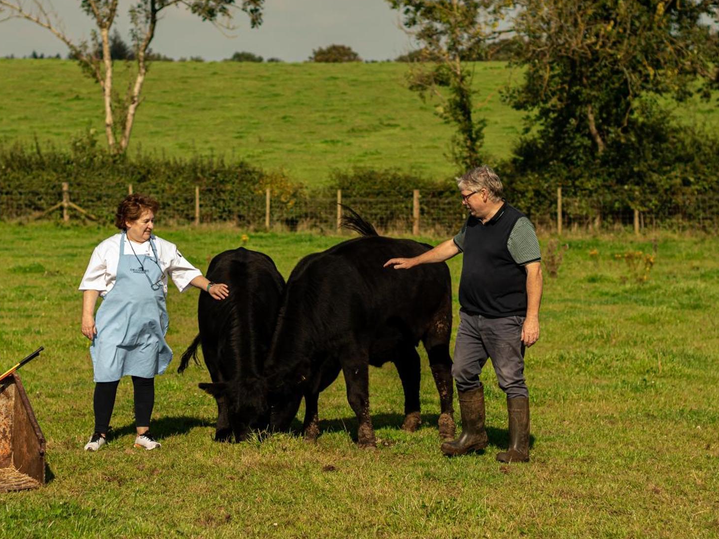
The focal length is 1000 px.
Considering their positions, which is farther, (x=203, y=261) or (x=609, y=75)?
(x=609, y=75)

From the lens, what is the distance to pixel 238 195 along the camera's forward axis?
3136 cm

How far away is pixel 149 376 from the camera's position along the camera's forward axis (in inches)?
295

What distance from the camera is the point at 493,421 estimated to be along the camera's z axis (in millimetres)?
8766

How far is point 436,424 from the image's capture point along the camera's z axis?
29.4 feet

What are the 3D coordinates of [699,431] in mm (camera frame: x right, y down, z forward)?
(2729, 1306, 8194)

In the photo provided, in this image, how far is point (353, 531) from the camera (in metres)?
5.46

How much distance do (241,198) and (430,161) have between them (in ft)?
44.1

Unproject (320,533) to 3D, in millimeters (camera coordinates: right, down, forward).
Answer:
(-210, 1424, 5398)

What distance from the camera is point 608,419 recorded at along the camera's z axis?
8723 mm

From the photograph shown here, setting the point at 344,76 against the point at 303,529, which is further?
the point at 344,76

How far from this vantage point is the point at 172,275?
25.5ft

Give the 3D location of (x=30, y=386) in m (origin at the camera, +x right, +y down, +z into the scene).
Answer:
(-3.31, 1.17, 9.95)

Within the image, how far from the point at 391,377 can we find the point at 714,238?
16.5 meters

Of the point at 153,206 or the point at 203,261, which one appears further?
the point at 203,261

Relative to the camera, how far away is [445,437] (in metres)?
8.15

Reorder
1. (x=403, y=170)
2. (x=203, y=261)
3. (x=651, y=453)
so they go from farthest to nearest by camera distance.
1. (x=403, y=170)
2. (x=203, y=261)
3. (x=651, y=453)

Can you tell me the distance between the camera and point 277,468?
6806 mm

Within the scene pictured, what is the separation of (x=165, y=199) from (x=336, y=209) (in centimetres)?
608

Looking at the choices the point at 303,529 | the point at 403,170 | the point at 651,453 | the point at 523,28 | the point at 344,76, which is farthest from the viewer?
the point at 344,76

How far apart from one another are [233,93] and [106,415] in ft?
190

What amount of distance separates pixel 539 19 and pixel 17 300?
17605mm

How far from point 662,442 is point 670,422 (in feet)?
2.73
